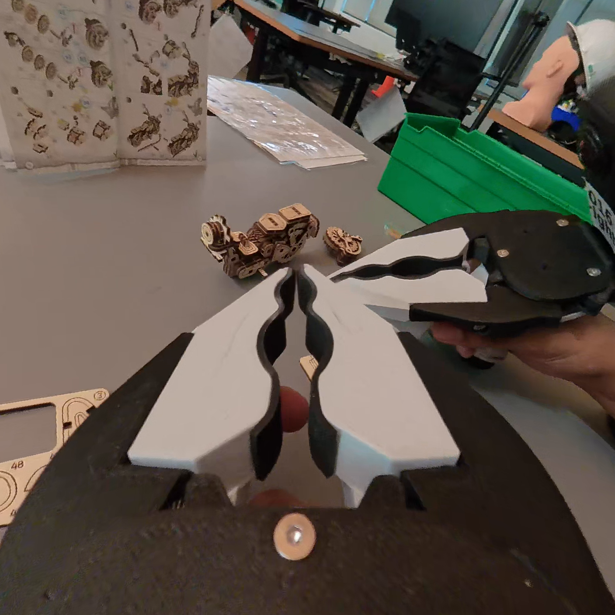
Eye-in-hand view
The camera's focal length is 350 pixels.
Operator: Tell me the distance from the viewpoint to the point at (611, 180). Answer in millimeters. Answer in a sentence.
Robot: The estimated depth of the point at (611, 180) from the camera is 150 mm.
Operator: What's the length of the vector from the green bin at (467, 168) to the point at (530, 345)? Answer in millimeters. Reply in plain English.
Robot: Straight-line distance, the green bin at (467, 168) to the point at (530, 345): 260 mm.
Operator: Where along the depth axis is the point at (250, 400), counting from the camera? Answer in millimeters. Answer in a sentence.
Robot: Looking through the camera, the point at (250, 400) is about 76 mm away.
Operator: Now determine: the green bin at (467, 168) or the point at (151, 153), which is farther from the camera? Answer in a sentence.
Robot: Between the green bin at (467, 168) and the point at (151, 153), the object deeper in the scene is the green bin at (467, 168).
